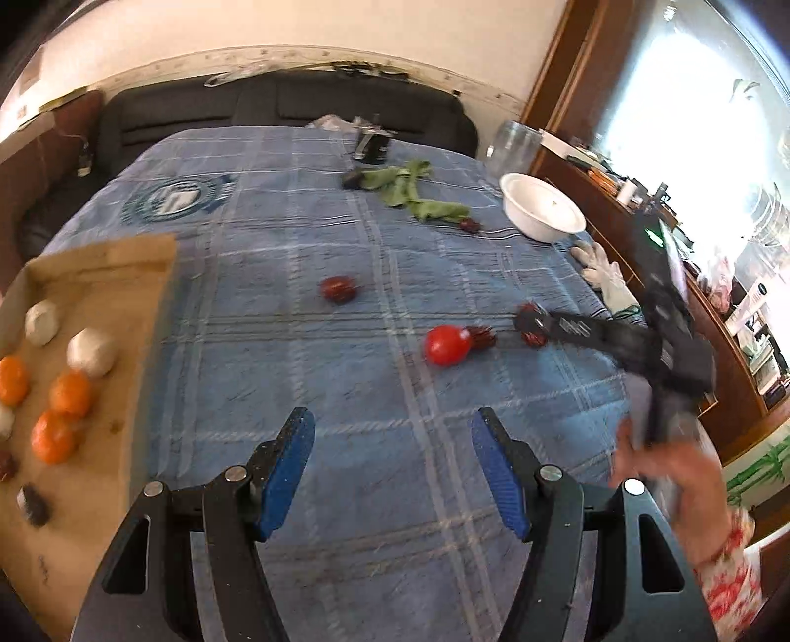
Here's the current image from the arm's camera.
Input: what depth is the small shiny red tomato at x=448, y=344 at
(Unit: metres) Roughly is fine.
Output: about 0.21 metres
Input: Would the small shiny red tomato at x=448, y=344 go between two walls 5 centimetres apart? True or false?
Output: true
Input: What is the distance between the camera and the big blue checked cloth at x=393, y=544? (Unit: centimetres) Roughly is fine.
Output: about 13 centimetres
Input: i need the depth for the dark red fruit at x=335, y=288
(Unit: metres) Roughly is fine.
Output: about 0.22 metres
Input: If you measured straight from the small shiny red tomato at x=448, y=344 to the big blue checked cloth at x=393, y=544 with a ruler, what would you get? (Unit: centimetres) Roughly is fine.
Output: about 13 centimetres
